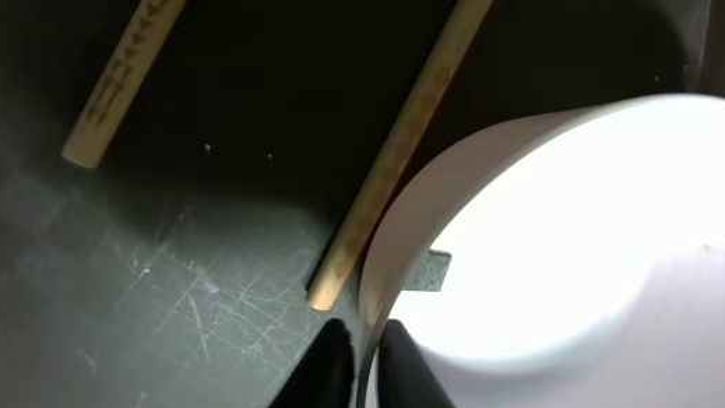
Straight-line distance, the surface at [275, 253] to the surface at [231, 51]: 5 cm.
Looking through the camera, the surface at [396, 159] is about 12 cm away.
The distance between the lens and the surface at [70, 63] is 10 cm.
